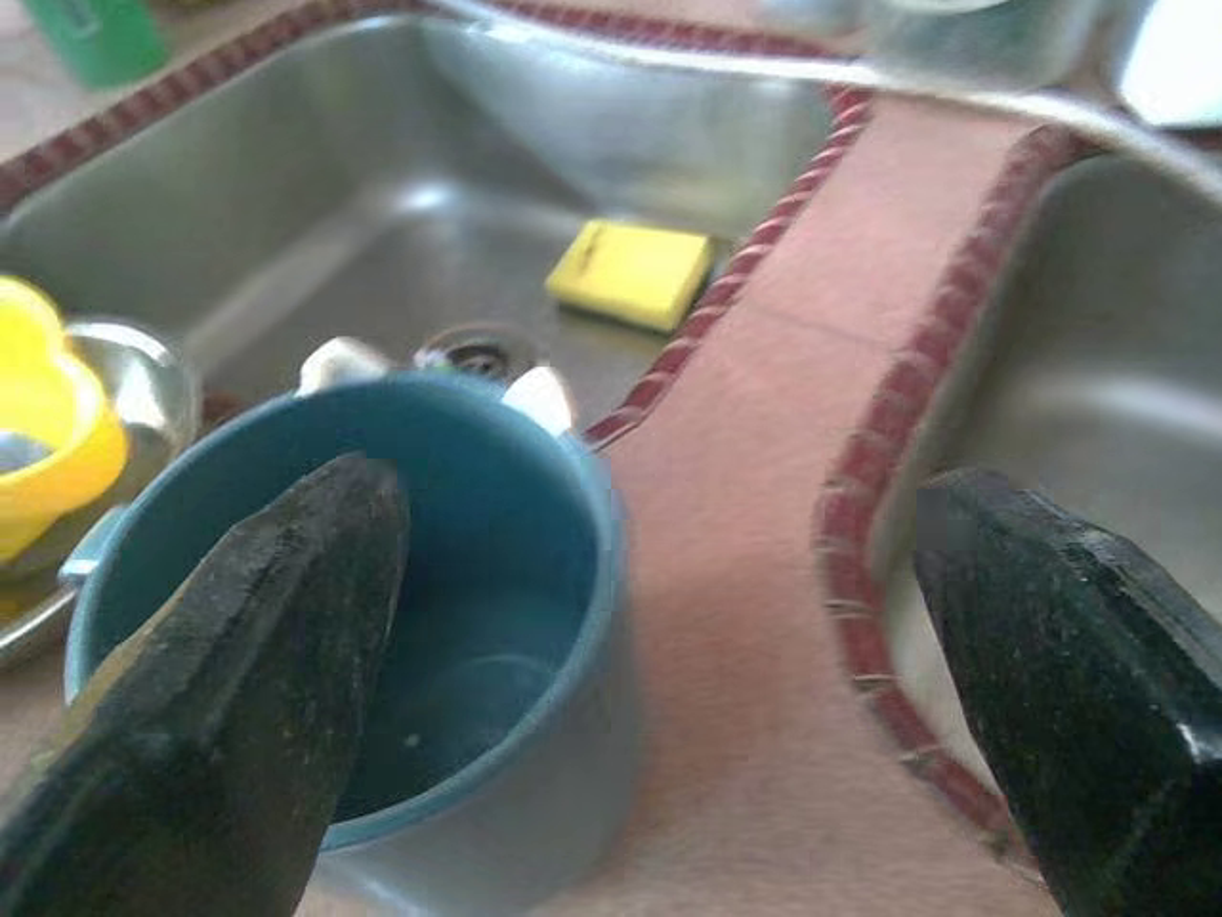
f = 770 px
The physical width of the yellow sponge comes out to 96 millimeters.
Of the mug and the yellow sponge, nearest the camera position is the mug.
